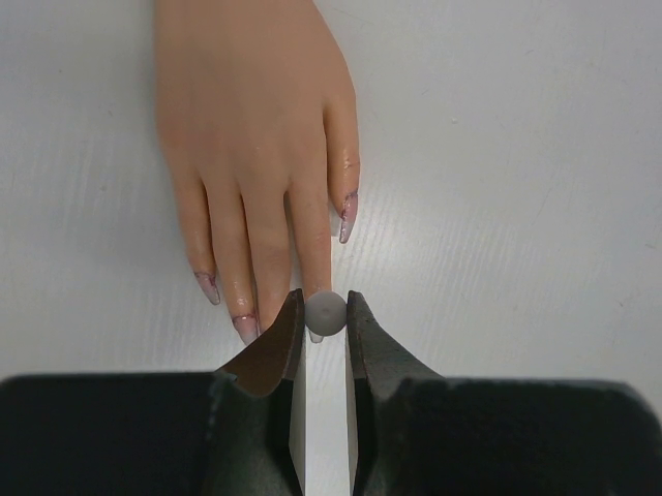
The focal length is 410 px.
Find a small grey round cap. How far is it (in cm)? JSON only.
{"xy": [325, 307], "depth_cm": 13.1}
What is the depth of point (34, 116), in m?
0.17
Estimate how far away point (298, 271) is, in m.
0.20
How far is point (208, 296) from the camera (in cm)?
19.5
